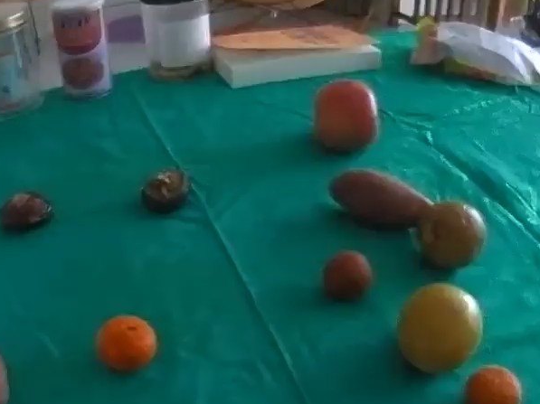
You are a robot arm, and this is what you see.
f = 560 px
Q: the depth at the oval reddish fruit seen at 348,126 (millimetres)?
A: Approximately 477 millimetres
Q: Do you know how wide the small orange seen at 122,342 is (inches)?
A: Approximately 1.4 inches
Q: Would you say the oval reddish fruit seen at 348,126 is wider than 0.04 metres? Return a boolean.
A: True
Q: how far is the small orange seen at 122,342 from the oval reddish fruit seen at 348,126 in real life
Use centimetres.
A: Approximately 28.6 centimetres
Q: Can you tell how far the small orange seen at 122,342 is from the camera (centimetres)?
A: Approximately 30.8 centimetres
